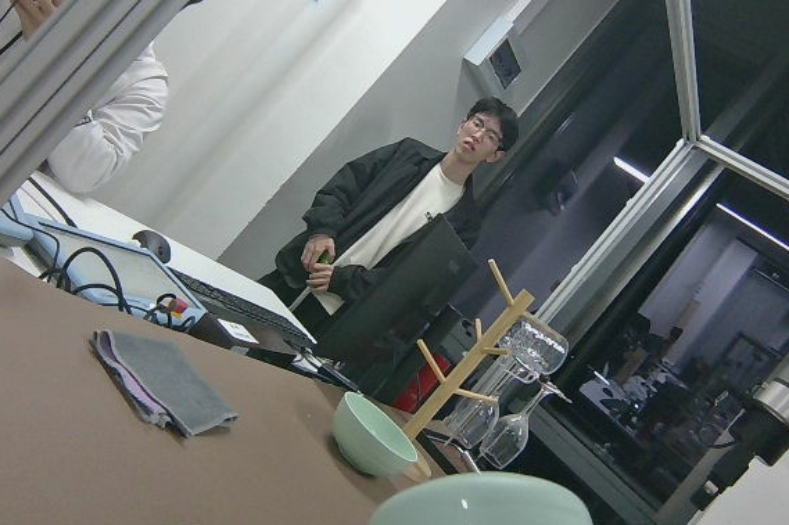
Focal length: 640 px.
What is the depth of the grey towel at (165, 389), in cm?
63.0
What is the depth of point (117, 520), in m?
0.433
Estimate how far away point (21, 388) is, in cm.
47.6
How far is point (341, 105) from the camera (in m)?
2.558
